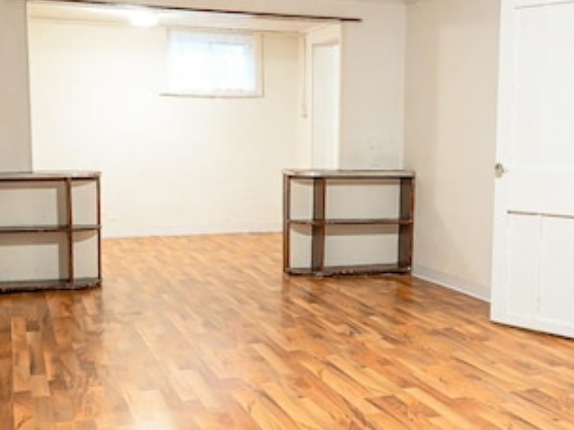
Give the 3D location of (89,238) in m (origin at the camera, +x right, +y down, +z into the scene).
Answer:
(-1.47, 0.18, 6.08)

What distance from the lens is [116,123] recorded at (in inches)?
347

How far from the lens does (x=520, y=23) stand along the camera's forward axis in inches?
181

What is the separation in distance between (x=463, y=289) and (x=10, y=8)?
391 centimetres

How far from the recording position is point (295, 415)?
3285 millimetres

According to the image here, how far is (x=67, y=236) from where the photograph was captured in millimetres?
5945

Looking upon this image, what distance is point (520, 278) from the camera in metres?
4.71

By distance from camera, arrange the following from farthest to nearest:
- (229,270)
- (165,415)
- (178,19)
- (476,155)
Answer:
(178,19)
(229,270)
(476,155)
(165,415)

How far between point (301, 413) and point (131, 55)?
6.31 metres

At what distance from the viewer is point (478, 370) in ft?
12.8

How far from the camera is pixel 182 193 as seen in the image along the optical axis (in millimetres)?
9118

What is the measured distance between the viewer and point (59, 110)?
861 centimetres

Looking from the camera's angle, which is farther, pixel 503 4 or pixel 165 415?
pixel 503 4

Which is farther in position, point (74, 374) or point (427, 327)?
point (427, 327)

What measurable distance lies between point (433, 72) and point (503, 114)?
5.49 feet

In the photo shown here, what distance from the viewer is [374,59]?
6.71 meters

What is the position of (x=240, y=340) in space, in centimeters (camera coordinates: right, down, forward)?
(-26, 71, 449)

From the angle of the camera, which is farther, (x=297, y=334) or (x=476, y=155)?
(x=476, y=155)

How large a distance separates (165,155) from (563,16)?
5505mm

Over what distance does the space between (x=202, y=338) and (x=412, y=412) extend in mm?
1588

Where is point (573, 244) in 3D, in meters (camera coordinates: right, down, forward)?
(1.66, 0.17, 4.42)

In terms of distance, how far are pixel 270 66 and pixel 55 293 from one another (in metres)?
4.47

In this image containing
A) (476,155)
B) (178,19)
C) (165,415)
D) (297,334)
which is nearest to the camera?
(165,415)
